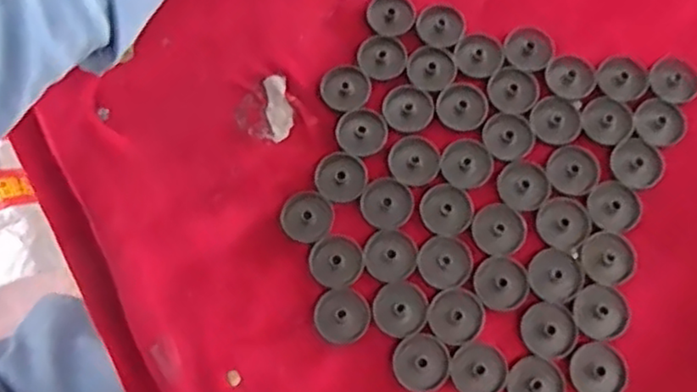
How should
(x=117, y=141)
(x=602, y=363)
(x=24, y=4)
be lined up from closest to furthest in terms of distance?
(x=24, y=4) → (x=602, y=363) → (x=117, y=141)

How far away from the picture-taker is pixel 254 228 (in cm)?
43.1

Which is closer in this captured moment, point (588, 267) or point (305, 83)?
point (588, 267)

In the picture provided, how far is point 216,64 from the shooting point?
1.536 feet

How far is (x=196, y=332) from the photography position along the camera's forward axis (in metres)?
0.416

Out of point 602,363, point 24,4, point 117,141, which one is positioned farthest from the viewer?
point 117,141

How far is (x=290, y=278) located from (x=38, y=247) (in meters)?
0.583

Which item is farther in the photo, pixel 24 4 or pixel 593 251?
pixel 593 251

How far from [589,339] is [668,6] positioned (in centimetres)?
24.6

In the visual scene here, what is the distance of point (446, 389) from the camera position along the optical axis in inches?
15.72

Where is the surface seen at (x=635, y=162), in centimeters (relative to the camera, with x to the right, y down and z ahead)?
(18.6, -2.2, 43.5)

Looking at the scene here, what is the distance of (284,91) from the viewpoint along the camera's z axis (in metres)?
0.460

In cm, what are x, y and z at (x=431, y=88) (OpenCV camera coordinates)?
(5.6, -7.2, 45.2)

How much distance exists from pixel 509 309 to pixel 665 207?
0.398ft

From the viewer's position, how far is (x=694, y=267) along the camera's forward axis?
0.413 m

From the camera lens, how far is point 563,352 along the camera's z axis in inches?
15.80

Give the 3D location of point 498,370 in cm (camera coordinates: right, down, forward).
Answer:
(8.9, 10.4, 39.9)

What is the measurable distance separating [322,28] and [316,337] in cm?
21.4

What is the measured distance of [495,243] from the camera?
0.420 m

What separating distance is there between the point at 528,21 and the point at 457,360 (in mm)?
239

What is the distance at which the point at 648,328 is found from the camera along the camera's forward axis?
1.324 ft

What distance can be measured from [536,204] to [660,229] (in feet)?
0.255

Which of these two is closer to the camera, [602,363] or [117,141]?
[602,363]
